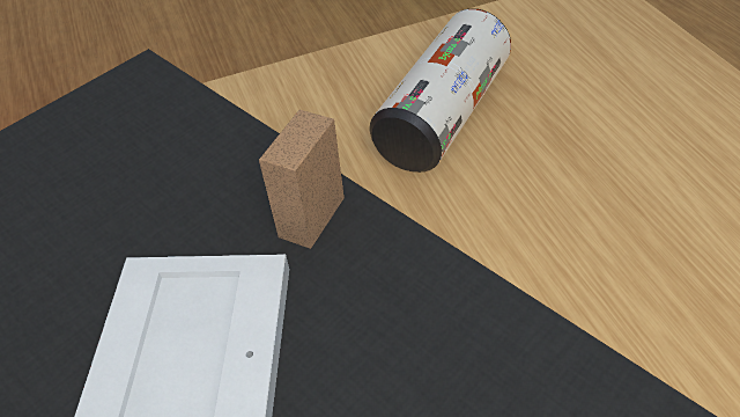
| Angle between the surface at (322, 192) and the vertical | 0 degrees |
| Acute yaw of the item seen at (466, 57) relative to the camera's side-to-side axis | 61 degrees |
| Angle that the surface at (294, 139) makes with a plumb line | 90 degrees |
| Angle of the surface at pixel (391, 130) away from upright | 0 degrees |
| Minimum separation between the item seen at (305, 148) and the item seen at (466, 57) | 3.9 centimetres |
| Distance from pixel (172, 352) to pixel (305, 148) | 13.2 centimetres |
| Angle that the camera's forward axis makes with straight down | 42 degrees |
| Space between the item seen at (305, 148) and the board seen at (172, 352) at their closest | 1.9 centimetres |
